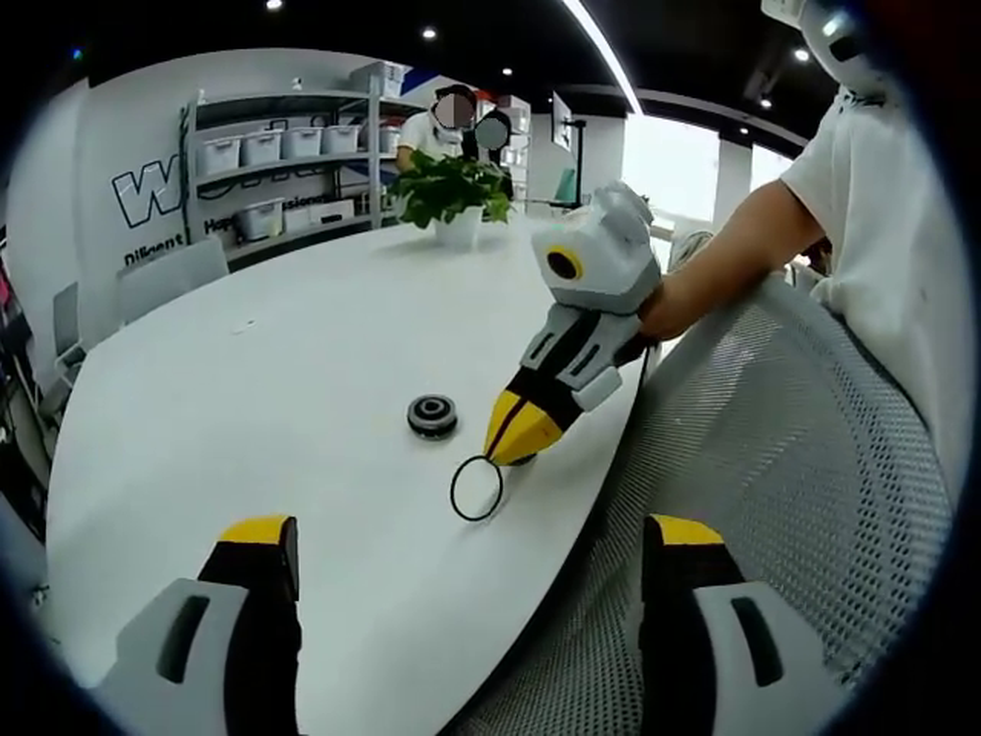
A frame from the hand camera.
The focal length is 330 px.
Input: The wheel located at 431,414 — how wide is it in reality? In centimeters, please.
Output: The wheel located at 431,414: about 4.4 centimeters.
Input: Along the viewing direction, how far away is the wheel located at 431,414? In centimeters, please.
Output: Depth: 27.0 centimeters.
